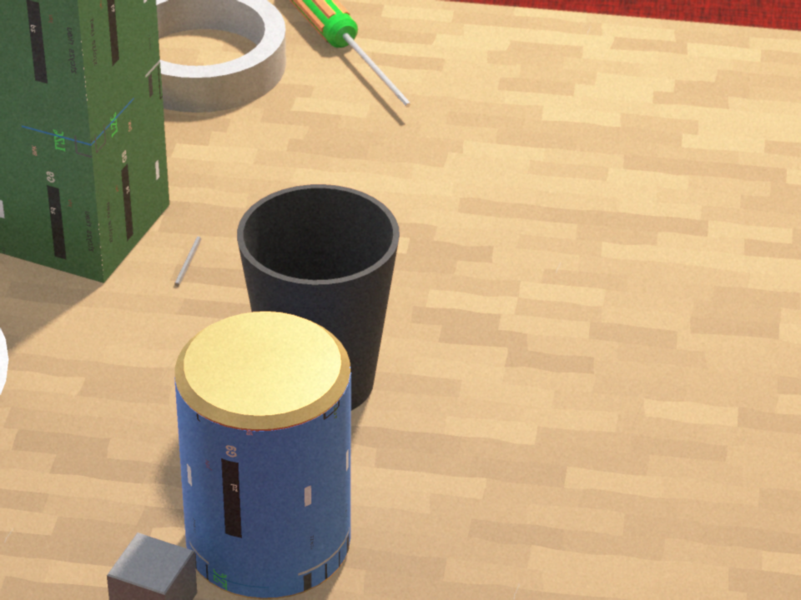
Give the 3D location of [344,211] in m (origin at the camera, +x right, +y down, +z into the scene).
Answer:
(-0.027, -0.043, 1.048)

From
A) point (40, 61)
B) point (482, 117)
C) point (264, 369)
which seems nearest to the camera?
point (264, 369)

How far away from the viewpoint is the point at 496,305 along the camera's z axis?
112.2cm

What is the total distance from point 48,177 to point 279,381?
246mm

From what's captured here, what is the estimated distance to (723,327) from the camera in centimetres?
111.1

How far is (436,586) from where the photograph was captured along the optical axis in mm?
972

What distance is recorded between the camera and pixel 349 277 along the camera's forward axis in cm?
99.2

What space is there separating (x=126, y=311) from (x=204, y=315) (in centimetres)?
4.0

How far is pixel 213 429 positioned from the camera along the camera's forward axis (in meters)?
0.90

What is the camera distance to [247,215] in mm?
1026

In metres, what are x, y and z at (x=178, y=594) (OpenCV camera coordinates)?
(-0.096, 0.127, 0.945)

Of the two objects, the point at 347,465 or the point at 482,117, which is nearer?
the point at 347,465

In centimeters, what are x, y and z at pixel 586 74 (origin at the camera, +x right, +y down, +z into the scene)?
(10.9, -13.3, 128.6)

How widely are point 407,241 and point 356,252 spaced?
109mm

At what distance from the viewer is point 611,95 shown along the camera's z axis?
127.0 centimetres

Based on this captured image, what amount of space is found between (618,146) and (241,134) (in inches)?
8.36

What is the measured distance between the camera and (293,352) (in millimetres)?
925

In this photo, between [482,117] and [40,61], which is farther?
[482,117]

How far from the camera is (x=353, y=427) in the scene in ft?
3.45

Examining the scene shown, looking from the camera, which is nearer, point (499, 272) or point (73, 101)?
point (73, 101)

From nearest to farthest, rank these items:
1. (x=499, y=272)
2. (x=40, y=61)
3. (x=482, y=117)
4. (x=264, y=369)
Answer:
(x=264, y=369), (x=40, y=61), (x=499, y=272), (x=482, y=117)

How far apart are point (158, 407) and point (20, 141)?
0.15 metres

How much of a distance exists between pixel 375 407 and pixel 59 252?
7.59 inches
